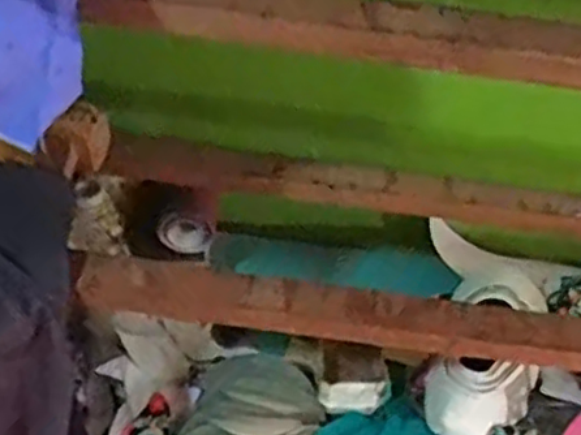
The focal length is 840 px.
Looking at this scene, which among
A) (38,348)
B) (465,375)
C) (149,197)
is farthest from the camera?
(149,197)

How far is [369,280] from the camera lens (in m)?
1.062

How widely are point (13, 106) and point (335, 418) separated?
47.9cm

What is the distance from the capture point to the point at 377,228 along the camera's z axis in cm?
99.7

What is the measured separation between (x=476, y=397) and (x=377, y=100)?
366 millimetres

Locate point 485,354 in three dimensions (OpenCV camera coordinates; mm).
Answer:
(145, 102, 607)

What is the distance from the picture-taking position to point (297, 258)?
3.597 ft

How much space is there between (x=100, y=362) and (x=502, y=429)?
0.393 meters

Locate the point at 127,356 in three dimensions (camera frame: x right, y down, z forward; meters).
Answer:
(-0.157, 0.135, 0.825)

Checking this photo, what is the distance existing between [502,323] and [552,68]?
0.220m

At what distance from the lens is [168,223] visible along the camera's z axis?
2.934 feet

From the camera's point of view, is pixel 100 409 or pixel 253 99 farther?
pixel 253 99

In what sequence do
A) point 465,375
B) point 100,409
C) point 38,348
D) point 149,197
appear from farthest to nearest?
1. point 149,197
2. point 100,409
3. point 465,375
4. point 38,348

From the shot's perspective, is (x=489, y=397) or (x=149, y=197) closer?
(x=489, y=397)

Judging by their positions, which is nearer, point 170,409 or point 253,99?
point 170,409

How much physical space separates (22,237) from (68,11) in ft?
0.784

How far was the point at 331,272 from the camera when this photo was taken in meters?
1.083

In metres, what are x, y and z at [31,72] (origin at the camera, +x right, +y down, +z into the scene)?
(-0.128, -0.072, 0.444)

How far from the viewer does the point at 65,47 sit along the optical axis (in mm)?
447

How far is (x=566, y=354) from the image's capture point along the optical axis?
1.916 feet

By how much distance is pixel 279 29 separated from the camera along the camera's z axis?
0.455 meters

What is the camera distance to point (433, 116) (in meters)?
0.928
